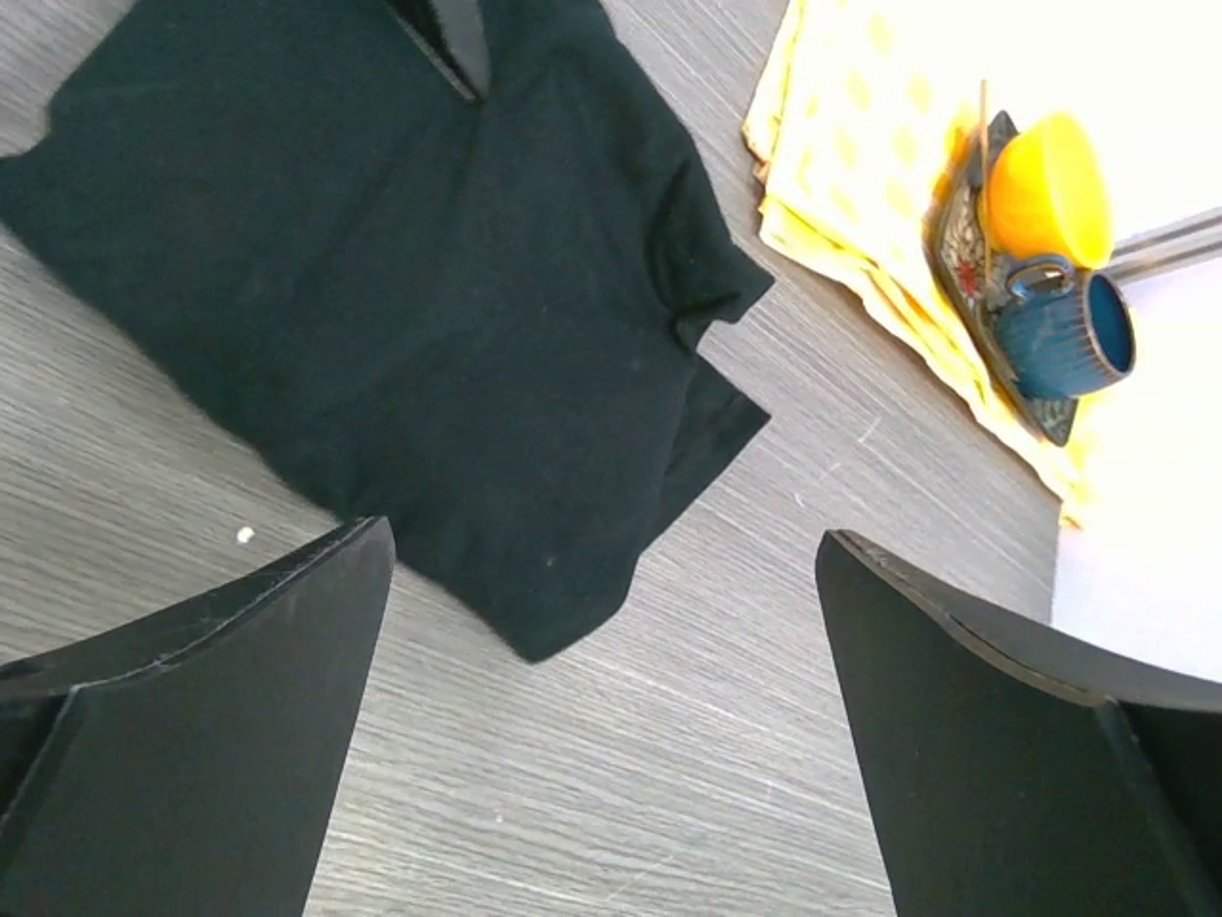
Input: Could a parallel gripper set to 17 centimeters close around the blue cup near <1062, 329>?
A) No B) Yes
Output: B)
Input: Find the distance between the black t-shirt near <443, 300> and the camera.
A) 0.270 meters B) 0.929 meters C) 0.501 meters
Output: A)
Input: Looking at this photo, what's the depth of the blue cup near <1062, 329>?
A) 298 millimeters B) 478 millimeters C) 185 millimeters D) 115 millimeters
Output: B)
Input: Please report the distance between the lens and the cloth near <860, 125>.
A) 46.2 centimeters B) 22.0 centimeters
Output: A)
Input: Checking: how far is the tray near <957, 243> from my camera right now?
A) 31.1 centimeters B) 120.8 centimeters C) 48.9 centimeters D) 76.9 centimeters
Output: C)
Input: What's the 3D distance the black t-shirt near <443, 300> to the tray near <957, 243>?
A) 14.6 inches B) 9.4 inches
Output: A)
